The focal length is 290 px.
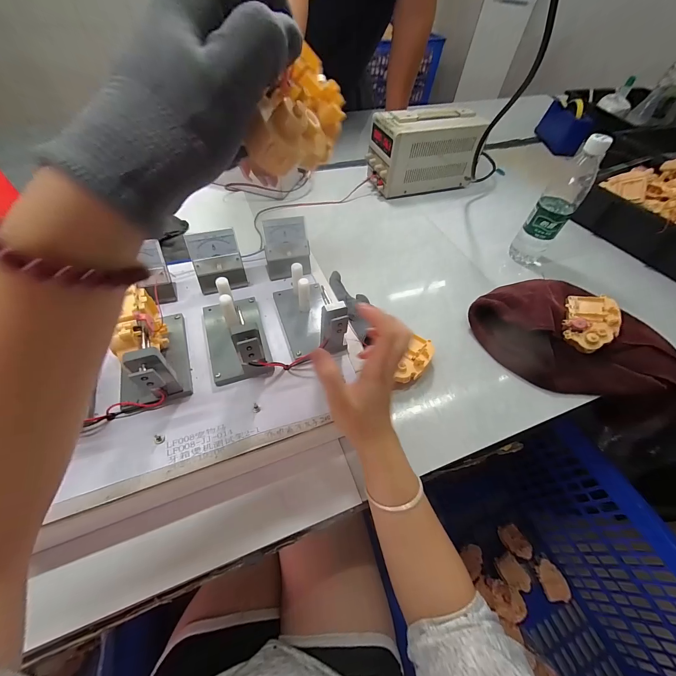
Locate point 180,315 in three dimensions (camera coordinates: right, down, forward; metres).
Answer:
(-0.208, -0.030, 0.386)

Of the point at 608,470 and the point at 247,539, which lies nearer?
the point at 247,539

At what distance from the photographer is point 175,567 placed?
0.289 meters

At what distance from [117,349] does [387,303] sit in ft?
1.339

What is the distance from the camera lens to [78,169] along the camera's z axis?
10.8cm

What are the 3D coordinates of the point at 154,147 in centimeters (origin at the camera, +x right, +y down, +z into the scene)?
(-7.2, -7.5, 11.5)

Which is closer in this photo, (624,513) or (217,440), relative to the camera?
(217,440)

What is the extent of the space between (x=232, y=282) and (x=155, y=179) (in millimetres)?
325

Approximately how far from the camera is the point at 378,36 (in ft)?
2.876

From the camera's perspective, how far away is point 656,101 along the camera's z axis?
35.89 inches

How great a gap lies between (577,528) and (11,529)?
117.9 cm

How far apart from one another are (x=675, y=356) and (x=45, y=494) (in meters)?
0.762

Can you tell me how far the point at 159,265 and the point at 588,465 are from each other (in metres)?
1.049

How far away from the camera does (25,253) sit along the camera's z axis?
0.362 ft

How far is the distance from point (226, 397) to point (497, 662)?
1.092ft

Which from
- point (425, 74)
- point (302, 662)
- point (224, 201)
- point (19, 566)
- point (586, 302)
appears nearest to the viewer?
point (19, 566)

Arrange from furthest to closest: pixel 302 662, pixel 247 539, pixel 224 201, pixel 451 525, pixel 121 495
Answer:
pixel 451 525 > pixel 224 201 > pixel 302 662 > pixel 247 539 > pixel 121 495

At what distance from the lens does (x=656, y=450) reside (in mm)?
977

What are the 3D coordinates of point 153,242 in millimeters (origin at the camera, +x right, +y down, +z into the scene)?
(-233, -121, 370)

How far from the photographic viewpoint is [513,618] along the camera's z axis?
79.7 centimetres

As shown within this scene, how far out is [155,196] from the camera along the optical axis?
0.123 m

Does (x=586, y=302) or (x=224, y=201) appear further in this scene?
(x=224, y=201)

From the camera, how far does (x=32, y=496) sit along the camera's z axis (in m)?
0.166
